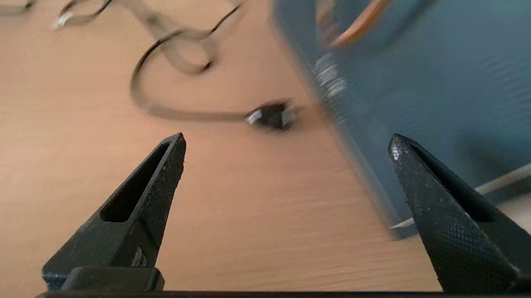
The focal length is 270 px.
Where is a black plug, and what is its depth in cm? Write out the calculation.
Position in the image: (274, 115)
Opposite edges: (270, 103), (270, 128)
Apparent span = 128 − 103 = 25 px
Real span ≈ 2.7 cm
Depth = focal length × real span / apparent span = 270 × 2.7 / 25 = 29.2 cm
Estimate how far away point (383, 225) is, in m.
0.256
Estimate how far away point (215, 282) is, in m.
0.218
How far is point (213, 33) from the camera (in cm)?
36.0
